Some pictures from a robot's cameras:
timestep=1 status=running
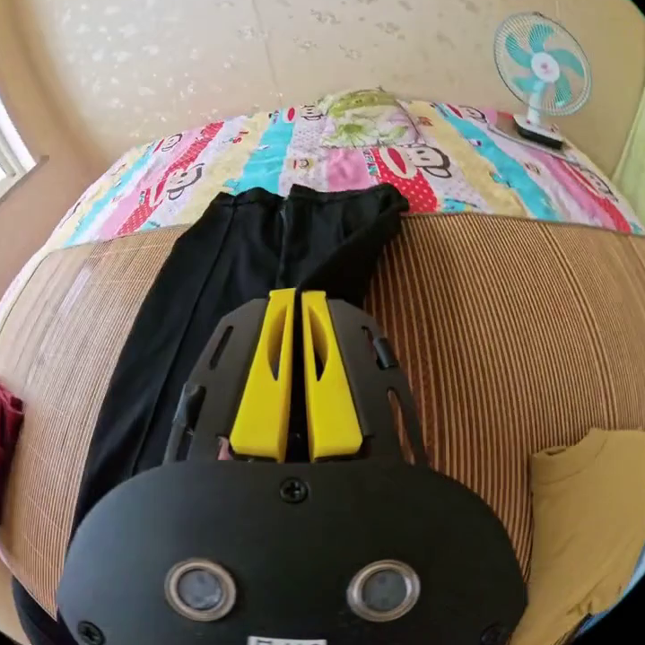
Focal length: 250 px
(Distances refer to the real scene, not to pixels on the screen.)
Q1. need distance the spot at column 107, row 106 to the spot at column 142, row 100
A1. Around 24.5 cm

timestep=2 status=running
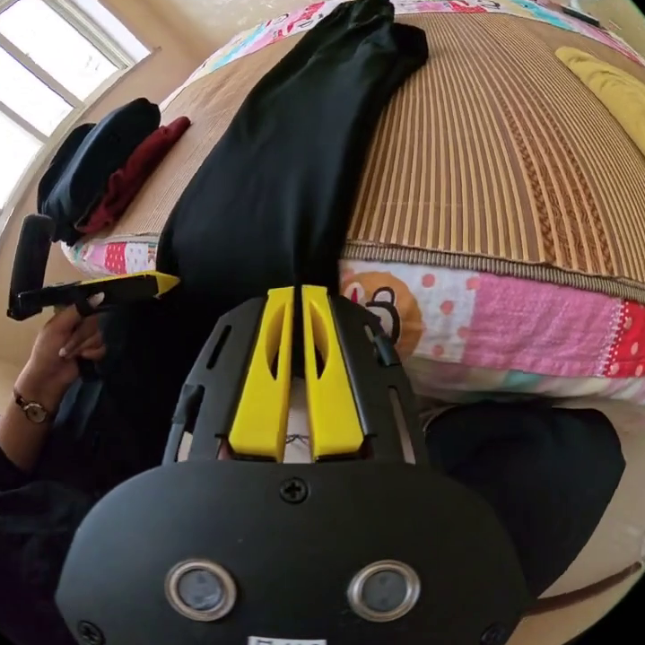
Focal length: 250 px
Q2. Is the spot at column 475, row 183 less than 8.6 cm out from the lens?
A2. No

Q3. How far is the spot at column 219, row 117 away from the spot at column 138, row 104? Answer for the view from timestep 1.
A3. Around 46.5 cm

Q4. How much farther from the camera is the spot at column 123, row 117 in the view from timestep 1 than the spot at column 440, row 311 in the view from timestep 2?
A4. 58.9 cm

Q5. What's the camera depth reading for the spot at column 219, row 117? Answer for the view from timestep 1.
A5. Around 84.5 cm

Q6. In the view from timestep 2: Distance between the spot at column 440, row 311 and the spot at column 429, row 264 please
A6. Around 3.1 cm

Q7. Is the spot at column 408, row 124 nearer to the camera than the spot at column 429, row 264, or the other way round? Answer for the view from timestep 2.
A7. The spot at column 429, row 264

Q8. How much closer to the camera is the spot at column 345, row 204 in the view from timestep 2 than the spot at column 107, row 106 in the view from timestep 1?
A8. 47.8 cm

